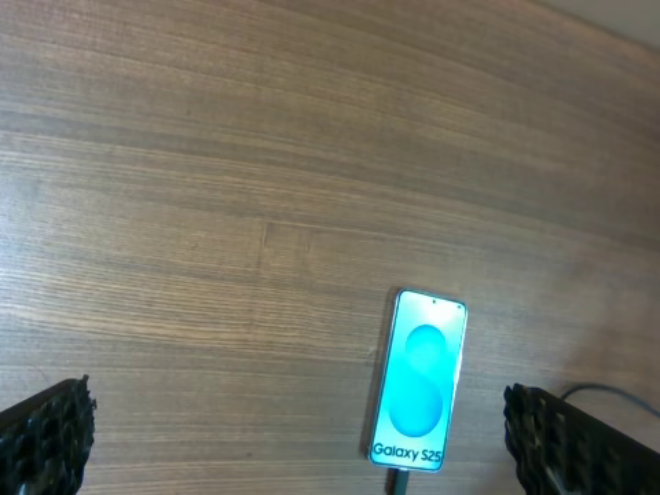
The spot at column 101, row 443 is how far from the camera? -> 0.303 m
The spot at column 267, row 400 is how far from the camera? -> 0.347 m
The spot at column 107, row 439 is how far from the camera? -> 0.305 m
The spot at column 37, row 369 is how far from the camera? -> 0.294 m
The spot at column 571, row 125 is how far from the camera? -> 0.487 m
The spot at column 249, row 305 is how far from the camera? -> 0.349 m
